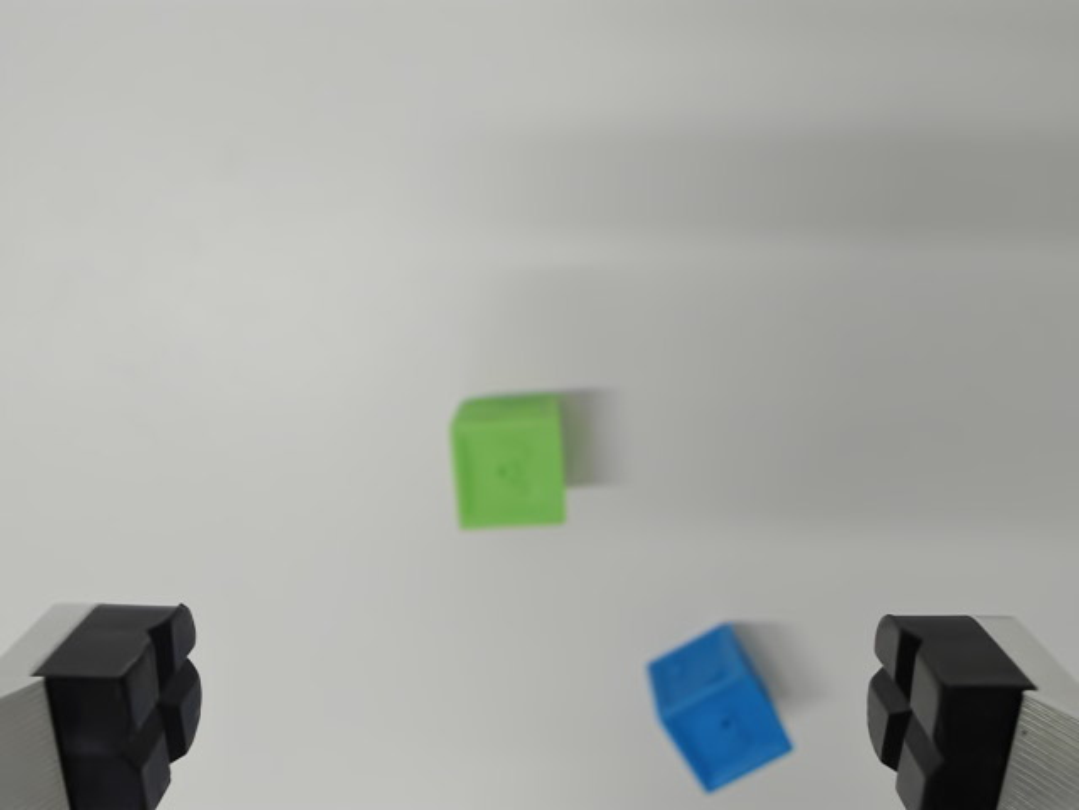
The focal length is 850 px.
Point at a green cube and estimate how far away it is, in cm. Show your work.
Location: (509, 459)
Edges: (503, 398), (513, 527)
Apparent size = sqrt((513 - 503)**2 + (527 - 398)**2) = 129 px
True size ~ 6.9 cm
Distance = focal length * true size / apparent size = 850 * 6.9 / 129 = 45.5 cm
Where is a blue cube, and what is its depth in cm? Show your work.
Location: (719, 707)
Edges: (668, 733), (764, 683)
Apparent size = sqrt((764 - 668)**2 + (733 - 683)**2) = 108 px
True size ~ 5.6 cm
Distance = focal length * true size / apparent size = 850 * 5.6 / 108 = 44.1 cm
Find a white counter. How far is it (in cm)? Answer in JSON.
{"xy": [255, 253], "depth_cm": 44.6}
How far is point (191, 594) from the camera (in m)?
0.492
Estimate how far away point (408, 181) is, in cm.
43.6
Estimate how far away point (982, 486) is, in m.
0.472
